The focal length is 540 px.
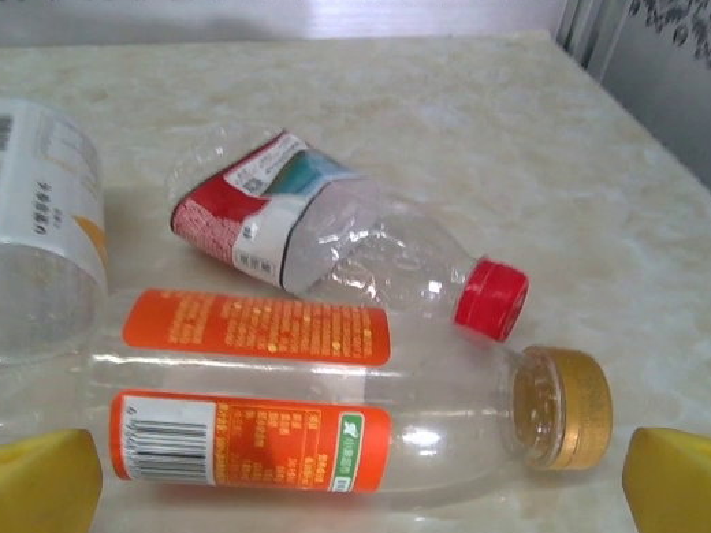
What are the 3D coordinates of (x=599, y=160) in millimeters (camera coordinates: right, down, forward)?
(155, -67, 337)

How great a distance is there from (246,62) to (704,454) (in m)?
0.399

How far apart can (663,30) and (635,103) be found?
5.7cm

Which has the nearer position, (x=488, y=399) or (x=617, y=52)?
(x=488, y=399)

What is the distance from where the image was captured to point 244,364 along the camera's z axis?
5.83 inches

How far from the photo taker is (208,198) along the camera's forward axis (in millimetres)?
243

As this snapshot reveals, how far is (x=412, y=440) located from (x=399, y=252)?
0.293ft

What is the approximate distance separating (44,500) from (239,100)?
0.323 m

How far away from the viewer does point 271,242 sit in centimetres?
21.9

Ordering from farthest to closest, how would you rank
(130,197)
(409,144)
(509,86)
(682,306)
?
(509,86) → (409,144) → (130,197) → (682,306)

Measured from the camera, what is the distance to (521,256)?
27.2 centimetres

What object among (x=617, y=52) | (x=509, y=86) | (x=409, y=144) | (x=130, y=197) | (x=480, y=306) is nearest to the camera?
(x=480, y=306)

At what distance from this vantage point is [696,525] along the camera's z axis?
0.077 m

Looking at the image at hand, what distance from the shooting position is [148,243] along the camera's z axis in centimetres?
26.3

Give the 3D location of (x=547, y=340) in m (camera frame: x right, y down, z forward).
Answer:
(0.084, 0.033, 0.235)

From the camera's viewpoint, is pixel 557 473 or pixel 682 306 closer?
pixel 557 473

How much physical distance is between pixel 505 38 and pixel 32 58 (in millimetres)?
381

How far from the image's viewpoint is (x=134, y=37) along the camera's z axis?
1.367ft

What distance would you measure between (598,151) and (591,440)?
23.7 centimetres

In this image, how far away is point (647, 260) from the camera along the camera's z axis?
274 millimetres

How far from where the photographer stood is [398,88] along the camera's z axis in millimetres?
390

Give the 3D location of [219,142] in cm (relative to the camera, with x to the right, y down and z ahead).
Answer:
(-8.0, -7.3, 31.7)
